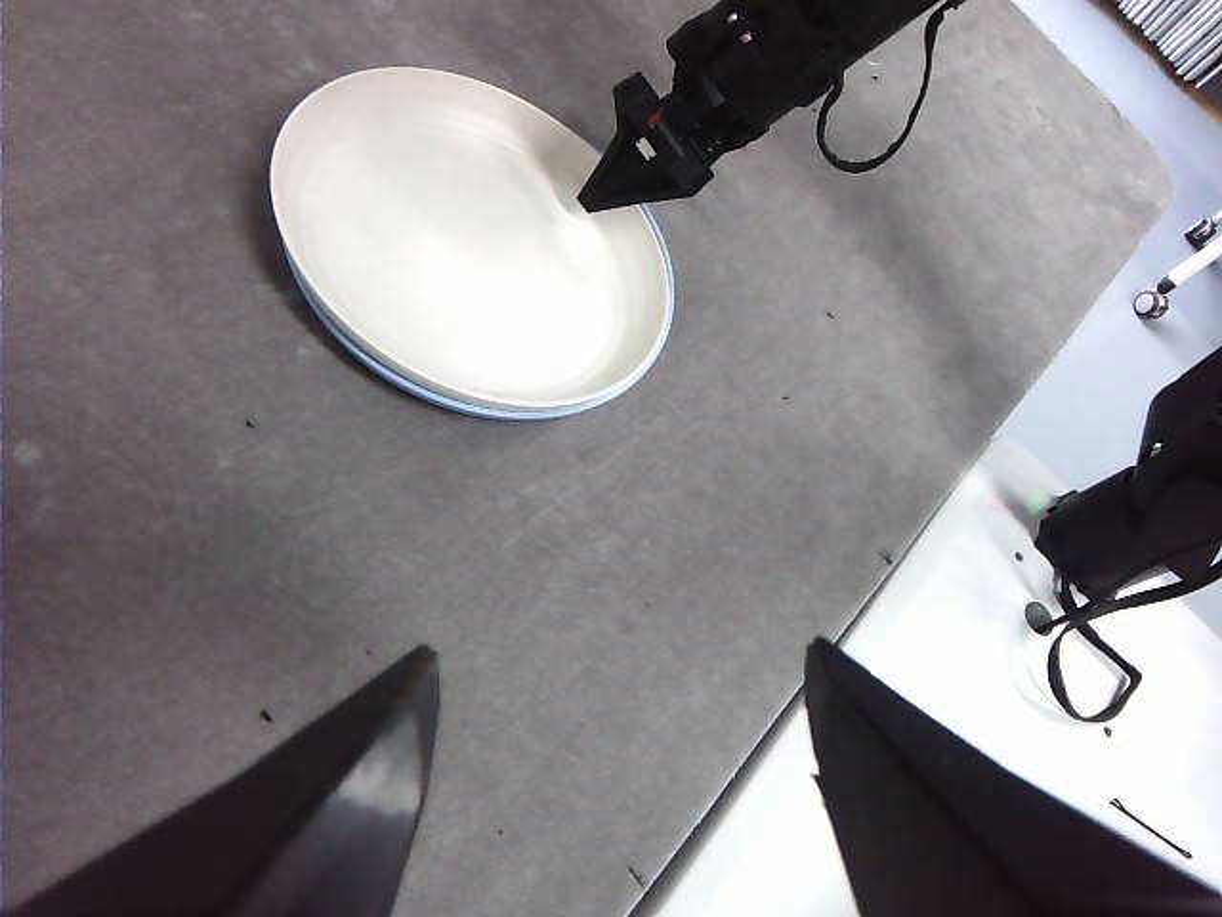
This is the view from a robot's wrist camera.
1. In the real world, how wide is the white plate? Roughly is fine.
Close to 8 in.
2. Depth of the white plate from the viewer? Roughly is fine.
Approximately 18 in.
